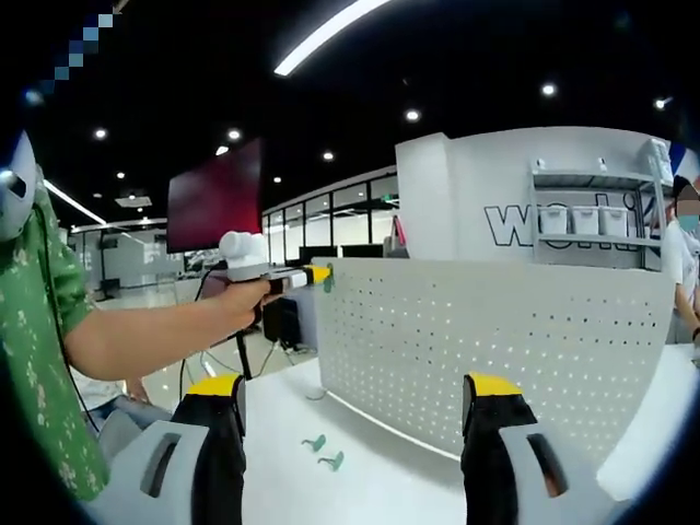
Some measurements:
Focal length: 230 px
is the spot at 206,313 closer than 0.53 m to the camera Yep
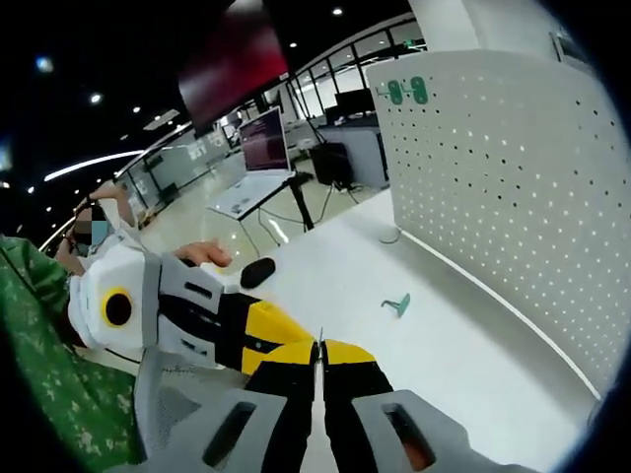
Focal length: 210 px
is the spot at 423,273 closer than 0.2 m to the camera Nope
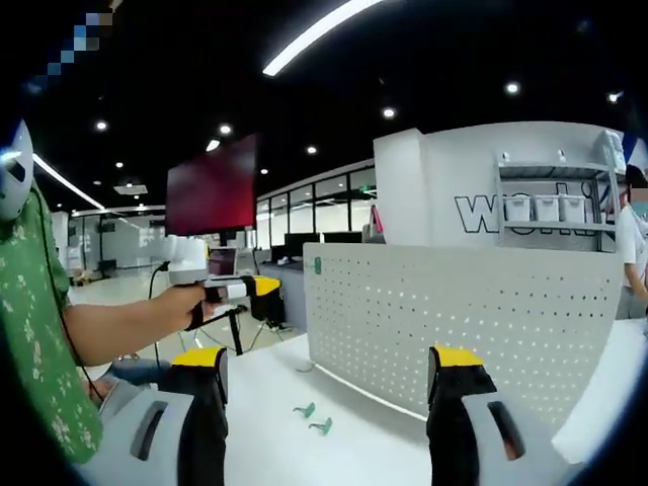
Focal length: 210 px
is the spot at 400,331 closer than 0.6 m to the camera Yep
